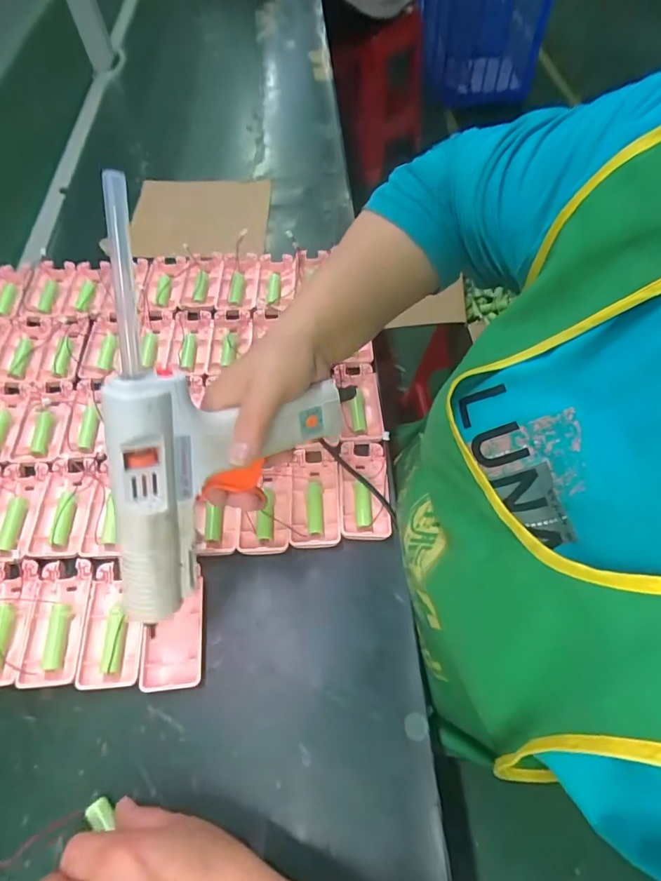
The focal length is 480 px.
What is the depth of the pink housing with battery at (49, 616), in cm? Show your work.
Opposite edges: (79, 559), (49, 687)
Actual size ≈ 10.7 cm
Size in pixels = √((79 − 49)² + (687 − 559)²) = 131 px
Distance = focal length × actual size ÷ size in pixels = 480 × 10.7 ÷ 131 = 39.2 cm
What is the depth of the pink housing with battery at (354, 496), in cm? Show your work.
Opposite edges: (363, 443), (367, 540)
Actual size ≈ 9.0 cm
Size in pixels = √((367 − 363)² + (540 − 443)²) = 97 px
Distance = focal length × actual size ÷ size in pixels = 480 × 9.0 ÷ 97 = 44.5 cm
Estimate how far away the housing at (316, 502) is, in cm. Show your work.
Opposite edges: (316, 443), (315, 548)
Actual size ≈ 9.7 cm
Size in pixels = √((316 − 315)² + (548 − 443)²) = 105 px
Distance = focal length × actual size ÷ size in pixels = 480 × 9.7 ÷ 105 = 44.3 cm
